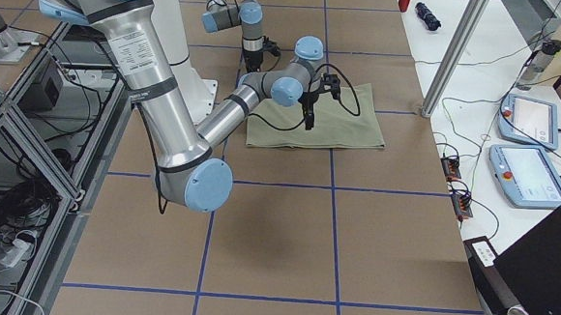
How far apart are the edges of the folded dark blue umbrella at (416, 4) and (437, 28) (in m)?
0.241
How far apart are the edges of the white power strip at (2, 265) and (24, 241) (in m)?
0.171
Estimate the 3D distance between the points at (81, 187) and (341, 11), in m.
1.826
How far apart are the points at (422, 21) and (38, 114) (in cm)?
252.4
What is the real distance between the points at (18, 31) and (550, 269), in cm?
236.0
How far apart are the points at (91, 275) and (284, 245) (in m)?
0.580
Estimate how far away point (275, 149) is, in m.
1.341
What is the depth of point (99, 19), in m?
0.578
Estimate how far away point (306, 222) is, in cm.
115.7
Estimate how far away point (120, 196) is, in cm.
121.0
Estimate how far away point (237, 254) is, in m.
1.089
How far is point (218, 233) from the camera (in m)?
1.131
